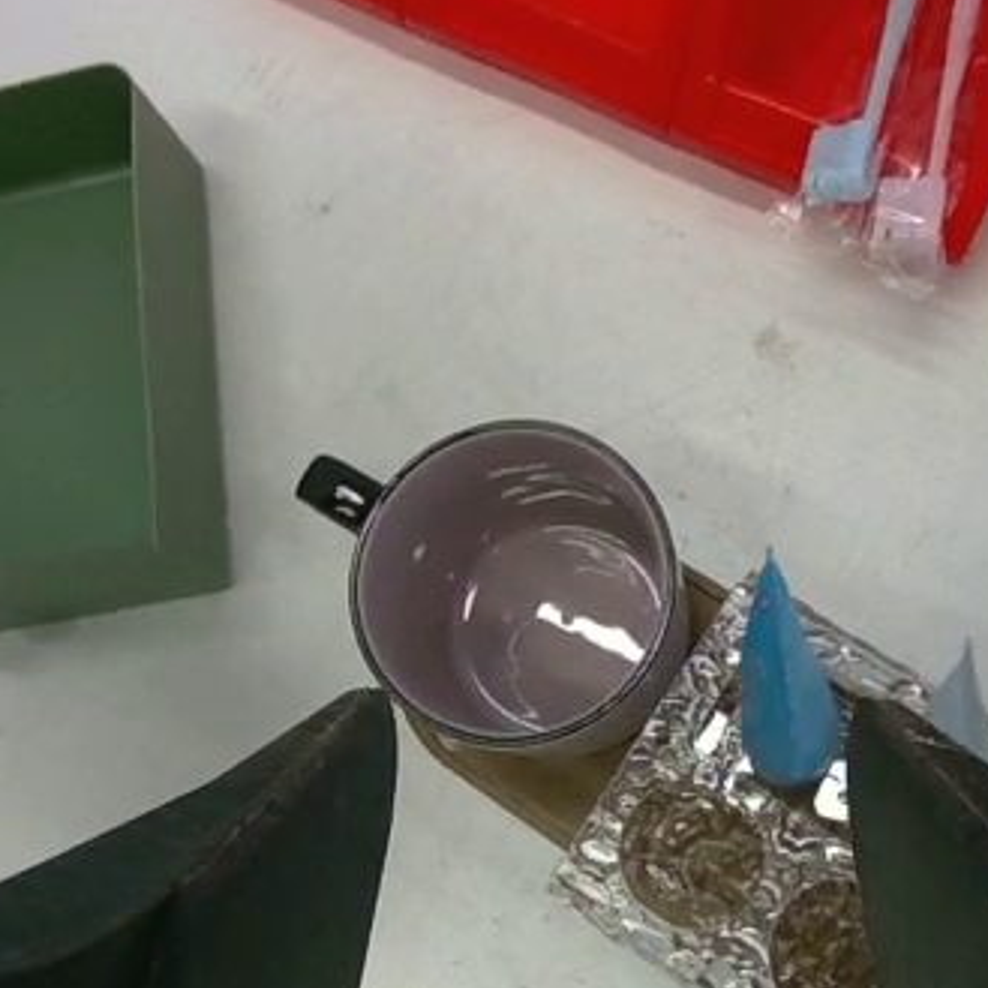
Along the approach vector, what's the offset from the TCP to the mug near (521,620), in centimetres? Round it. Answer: About 16 cm
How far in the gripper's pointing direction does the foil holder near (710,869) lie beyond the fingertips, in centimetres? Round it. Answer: About 5 cm
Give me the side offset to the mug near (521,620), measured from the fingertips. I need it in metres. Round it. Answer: Left 0.04 m
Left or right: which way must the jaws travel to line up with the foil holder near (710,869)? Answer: Right
